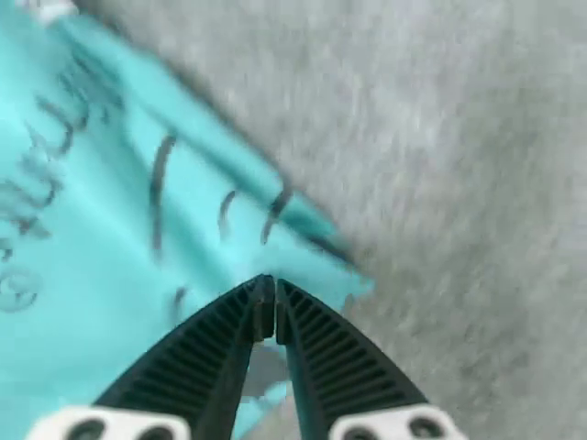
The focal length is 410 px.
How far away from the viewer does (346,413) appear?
0.262 ft

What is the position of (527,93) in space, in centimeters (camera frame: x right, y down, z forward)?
(8.5, -4.8, 15.8)

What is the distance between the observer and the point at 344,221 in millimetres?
155

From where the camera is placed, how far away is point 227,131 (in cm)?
14.5

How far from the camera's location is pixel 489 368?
0.171m

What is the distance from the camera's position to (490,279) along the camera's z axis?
0.166 m

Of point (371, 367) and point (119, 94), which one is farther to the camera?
point (119, 94)

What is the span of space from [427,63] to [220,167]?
0.275 feet

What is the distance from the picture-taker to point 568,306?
0.565ft

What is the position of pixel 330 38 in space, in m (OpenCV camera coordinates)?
(0.010, -0.064, 0.146)

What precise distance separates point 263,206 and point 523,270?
108 mm

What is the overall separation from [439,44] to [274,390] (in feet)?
0.461

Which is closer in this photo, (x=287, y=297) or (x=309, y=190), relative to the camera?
(x=287, y=297)

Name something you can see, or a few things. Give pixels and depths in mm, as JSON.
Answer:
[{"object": "teal shirt", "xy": [93, 230], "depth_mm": 133}]

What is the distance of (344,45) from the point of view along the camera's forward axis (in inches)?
5.77

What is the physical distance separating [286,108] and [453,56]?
64mm

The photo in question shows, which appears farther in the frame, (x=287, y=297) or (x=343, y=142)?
(x=343, y=142)

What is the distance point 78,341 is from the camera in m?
0.139
